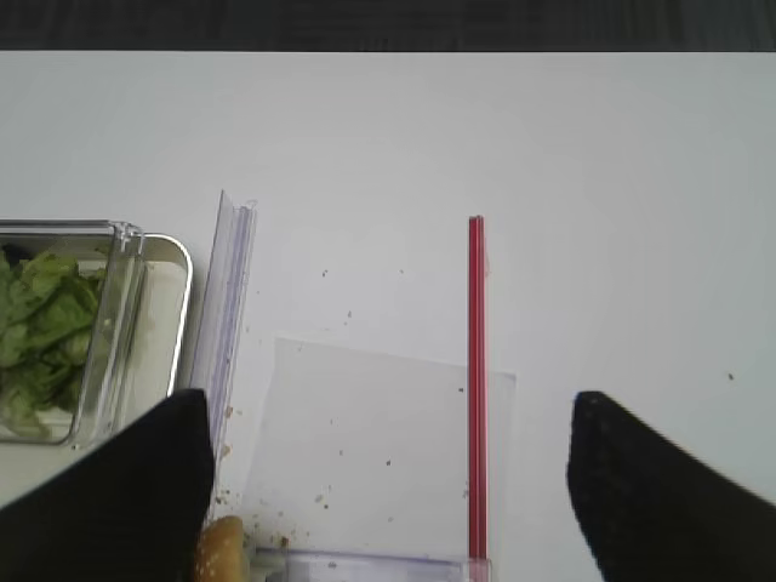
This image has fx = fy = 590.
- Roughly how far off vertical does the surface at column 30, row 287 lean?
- Approx. 81°.
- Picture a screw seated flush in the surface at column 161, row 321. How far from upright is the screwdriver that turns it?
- Approx. 1°.
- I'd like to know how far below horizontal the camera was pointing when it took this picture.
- Approx. 71°.
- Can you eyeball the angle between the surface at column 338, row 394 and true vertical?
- Approx. 90°.
